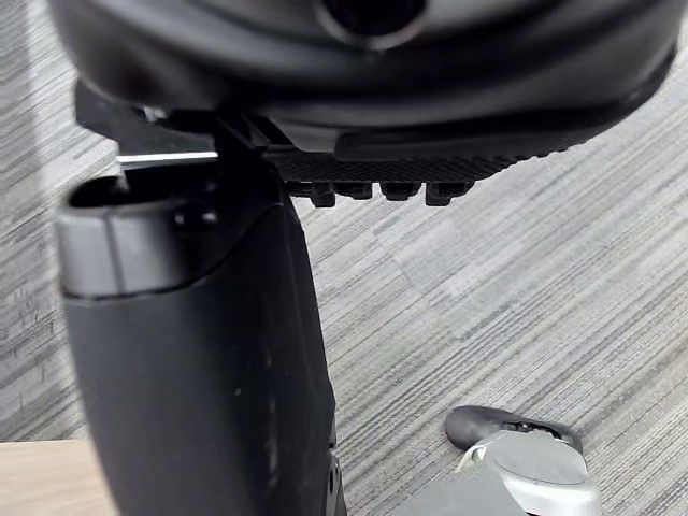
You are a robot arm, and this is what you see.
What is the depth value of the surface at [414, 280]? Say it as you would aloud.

sixty-four centimetres

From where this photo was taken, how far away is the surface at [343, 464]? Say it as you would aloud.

fifty-five centimetres

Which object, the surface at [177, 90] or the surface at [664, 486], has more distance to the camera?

the surface at [664, 486]

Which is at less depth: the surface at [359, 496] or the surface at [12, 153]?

the surface at [359, 496]

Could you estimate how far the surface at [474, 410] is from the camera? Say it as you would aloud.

fifty-one centimetres

